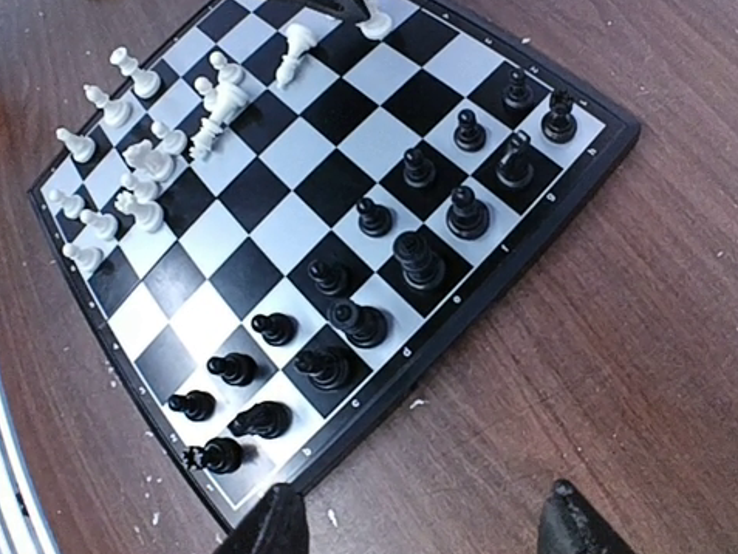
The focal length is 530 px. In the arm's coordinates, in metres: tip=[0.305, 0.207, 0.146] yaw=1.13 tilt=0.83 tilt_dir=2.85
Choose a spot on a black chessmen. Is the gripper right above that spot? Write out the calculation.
Black chessmen: at (423, 265)
Going straight down, the gripper lands at: (469, 468)
Gap right in the picture ≈ -0.013 m
Gap up in the picture ≈ 0.081 m
Picture right, in the arm's axes = (cos(yaw), sin(yaw)) = (cos(1.13), sin(1.13)) = (0.427, 0.904)
Picture up, in the arm's axes = (-sin(yaw), cos(yaw)) = (-0.904, 0.427)
Move = gap right * picture right + gap up * picture up = -0.013 * (0.427, 0.904) + 0.081 * (-0.904, 0.427) = (-0.079, 0.023) m
Target = tip + move = (0.305, 0.207) + (-0.079, 0.023) = (0.226, 0.230) m
Length of the move = sqrt((-0.079)^2 + 0.023^2) = 0.082 m
Lined up (within 0.02 m)? 0.082 >= 0.02, so no
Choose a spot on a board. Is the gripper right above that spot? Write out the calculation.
Board: at (175, 293)
Going straight down, the gripper lands at: (469, 468)
Gap right in the picture ≈ -0.148 m
Gap up in the picture ≈ 0.083 m
Picture right, in the arm's axes = (cos(yaw), sin(yaw)) = (cos(1.13), sin(1.13)) = (0.427, 0.904)
Picture up, in the arm's axes = (-sin(yaw), cos(yaw)) = (-0.904, 0.427)
Move = gap right * picture right + gap up * picture up = -0.148 * (0.427, 0.904) + 0.083 * (-0.904, 0.427) = (-0.138, -0.098) m
Target = tip + move = (0.305, 0.207) + (-0.138, -0.098) = (0.167, 0.109) m
Length of the move = sqrt((-0.138)^2 + (-0.098)^2) = 0.169 m
Lined up (within 0.02 m)? 0.169 >= 0.02, so no
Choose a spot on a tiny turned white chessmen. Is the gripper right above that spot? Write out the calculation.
Tiny turned white chessmen: at (71, 203)
Going straight down, the gripper lands at: (469, 468)
Gap right in the picture ≈ -0.235 m
Gap up in the picture ≈ 0.140 m
Picture right, in the arm's axes = (cos(yaw), sin(yaw)) = (cos(1.13), sin(1.13)) = (0.427, 0.904)
Picture up, in the arm's axes = (-sin(yaw), cos(yaw)) = (-0.904, 0.427)
Move = gap right * picture right + gap up * picture up = -0.235 * (0.427, 0.904) + 0.140 * (-0.904, 0.427) = (-0.227, -0.153) m
Target = tip + move = (0.305, 0.207) + (-0.227, -0.153) = (0.078, 0.054) m
Length of the move = sqrt((-0.227)^2 + (-0.153)^2) = 0.274 m
Lined up (within 0.02 m)? 0.274 >= 0.02, so no
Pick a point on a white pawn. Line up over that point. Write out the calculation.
White pawn: at (144, 79)
Going straight down, the gripper lands at: (469, 468)
Gap right in the picture ≈ -0.195 m
Gap up in the picture ≈ 0.223 m
Picture right, in the arm's axes = (cos(yaw), sin(yaw)) = (cos(1.13), sin(1.13)) = (0.427, 0.904)
Picture up, in the arm's axes = (-sin(yaw), cos(yaw)) = (-0.904, 0.427)
Move = gap right * picture right + gap up * picture up = -0.195 * (0.427, 0.904) + 0.223 * (-0.904, 0.427) = (-0.285, -0.081) m
Target = tip + move = (0.305, 0.207) + (-0.285, -0.081) = (0.020, 0.126) m
Length of the move = sqrt((-0.285)^2 + (-0.081)^2) = 0.296 m
Lined up before the move (within 0.02 m)? 0.296 >= 0.02, so no
